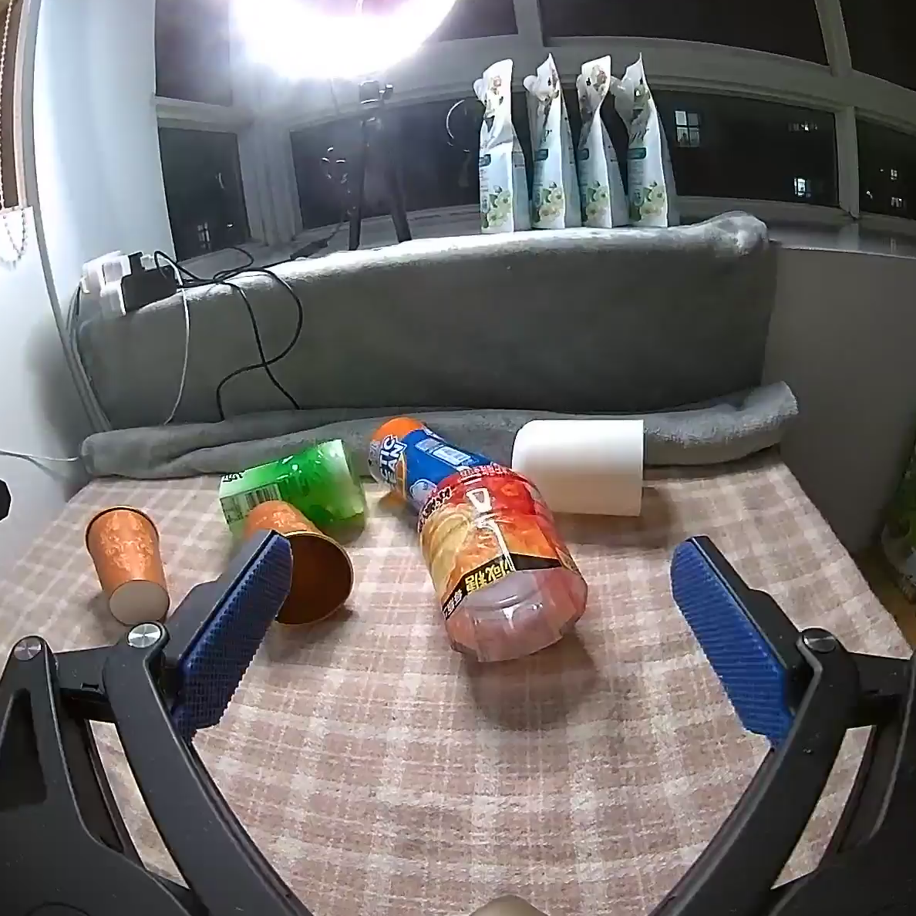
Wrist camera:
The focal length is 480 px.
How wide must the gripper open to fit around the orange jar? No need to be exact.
~3 inches
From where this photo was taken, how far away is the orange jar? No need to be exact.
~9 inches
